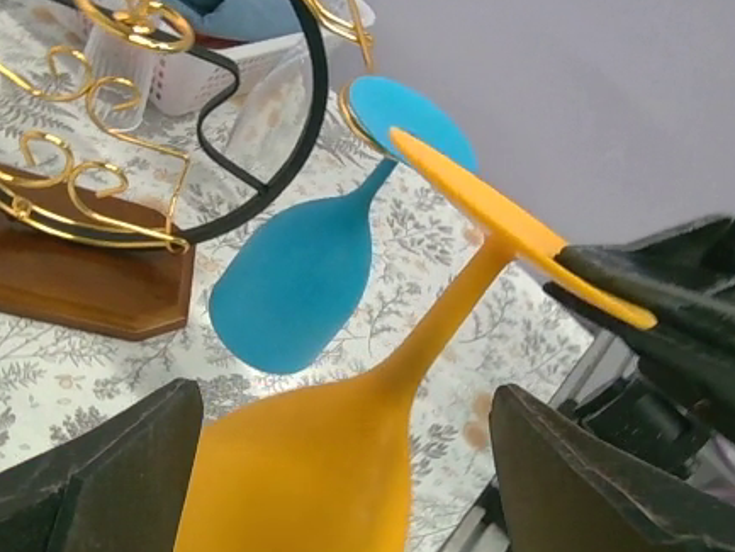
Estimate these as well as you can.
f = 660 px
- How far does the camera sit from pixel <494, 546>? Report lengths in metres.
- 0.517 metres
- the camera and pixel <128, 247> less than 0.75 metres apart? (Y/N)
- Y
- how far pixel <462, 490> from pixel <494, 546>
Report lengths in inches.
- 2.0 inches
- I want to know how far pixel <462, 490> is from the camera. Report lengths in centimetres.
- 53.9 centimetres
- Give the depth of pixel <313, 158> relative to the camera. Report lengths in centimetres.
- 75.1 centimetres
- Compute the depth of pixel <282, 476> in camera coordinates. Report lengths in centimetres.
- 18.2 centimetres
